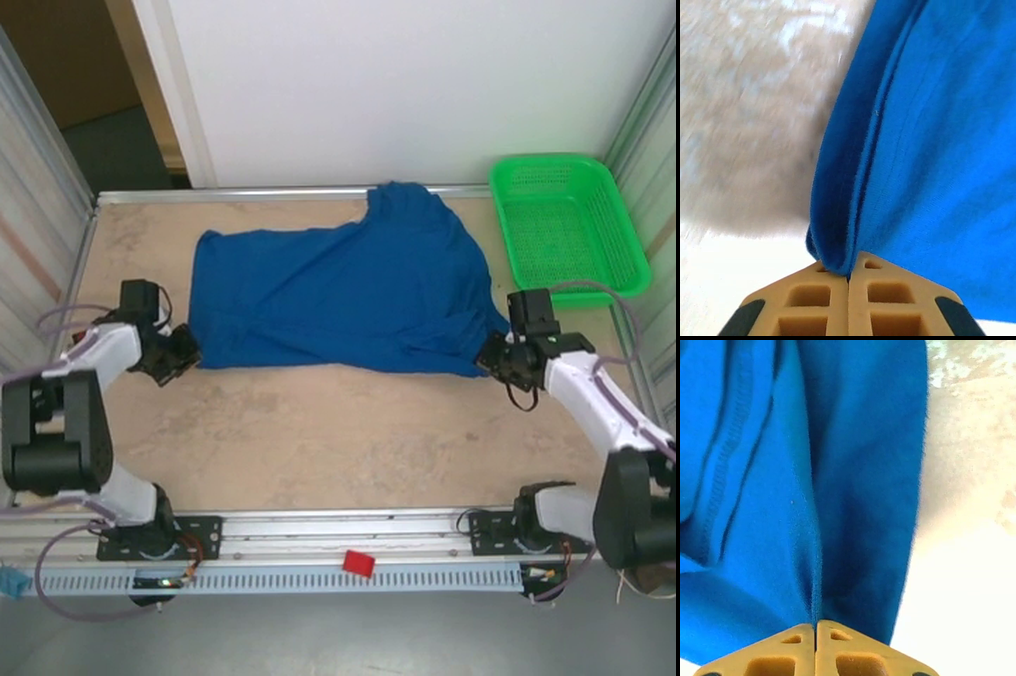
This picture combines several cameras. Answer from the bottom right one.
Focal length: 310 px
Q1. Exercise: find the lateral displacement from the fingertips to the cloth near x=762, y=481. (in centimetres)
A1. left by 2.9

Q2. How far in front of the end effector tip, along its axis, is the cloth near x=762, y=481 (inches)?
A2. 3.2

